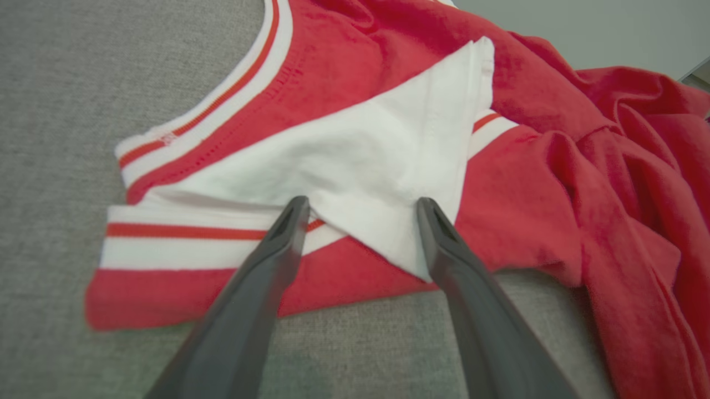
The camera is 0.090 metres above the table.
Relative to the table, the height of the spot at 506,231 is 0.016 metres.
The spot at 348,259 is 0.000 metres above the table.
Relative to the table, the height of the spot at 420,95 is 0.021 metres.
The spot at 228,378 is 0.020 metres above the table.
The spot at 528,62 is 0.036 metres above the table.
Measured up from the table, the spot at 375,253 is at 0.000 metres.
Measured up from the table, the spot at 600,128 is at 0.035 metres.
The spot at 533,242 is 0.019 metres above the table.
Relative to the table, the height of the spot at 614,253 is 0.026 metres.
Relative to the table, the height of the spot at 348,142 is 0.018 metres.
